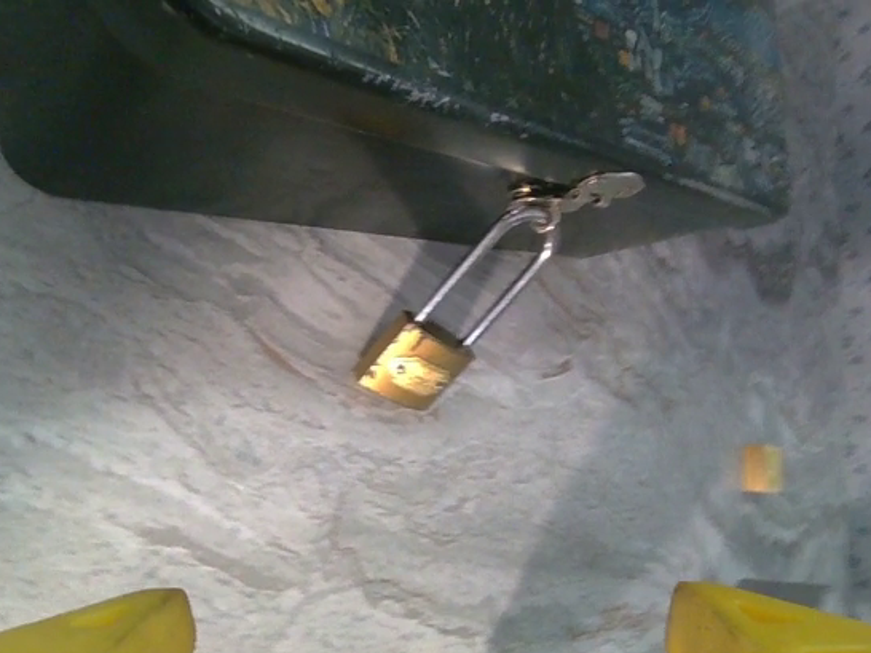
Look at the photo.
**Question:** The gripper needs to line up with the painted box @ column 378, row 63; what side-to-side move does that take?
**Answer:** Left by 8 mm

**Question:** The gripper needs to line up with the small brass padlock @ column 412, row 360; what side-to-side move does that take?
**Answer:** Left by 4 mm

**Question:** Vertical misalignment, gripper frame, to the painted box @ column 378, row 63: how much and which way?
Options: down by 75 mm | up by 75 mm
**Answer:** up by 75 mm

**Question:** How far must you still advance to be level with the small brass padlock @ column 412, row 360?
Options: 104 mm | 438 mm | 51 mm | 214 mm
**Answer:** 104 mm

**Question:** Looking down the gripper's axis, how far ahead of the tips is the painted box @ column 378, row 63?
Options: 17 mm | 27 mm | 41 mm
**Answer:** 41 mm

